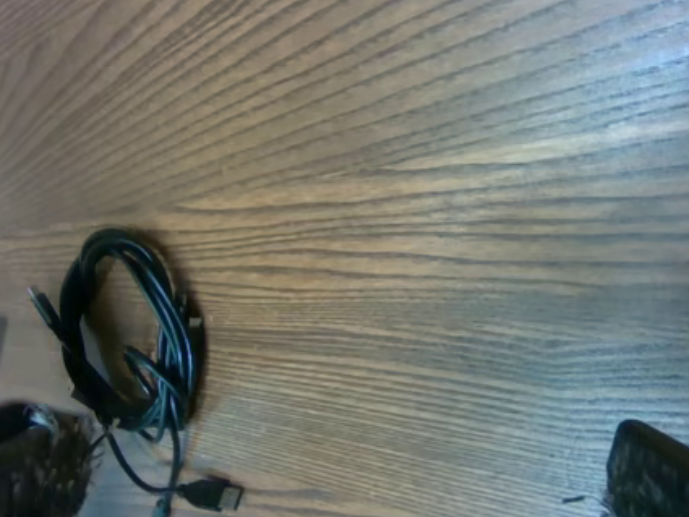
Query: Checking: how far is the spot at pixel [527, 289] from my camera right now?
Result: 19.2 cm.
Query: Checking: how far is the spot at pixel [44, 96] from my camera right now?
Result: 35.3 cm.
Query: Checking: how far is the spot at pixel [209, 391] from my camera right now?
Result: 32.2 cm.
Query: Checking: how far is the spot at pixel [608, 328] from my camera right now?
Result: 17.9 cm.
Query: Checking: how far is the spot at pixel [539, 281] from my camera right now?
Result: 18.9 cm.
